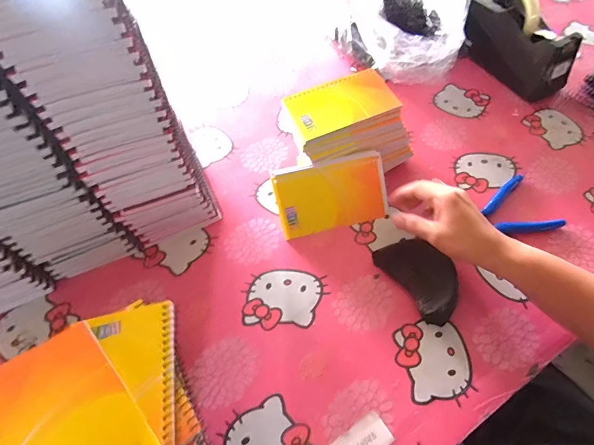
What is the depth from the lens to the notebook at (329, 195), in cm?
46.1
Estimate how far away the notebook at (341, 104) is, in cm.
46.2
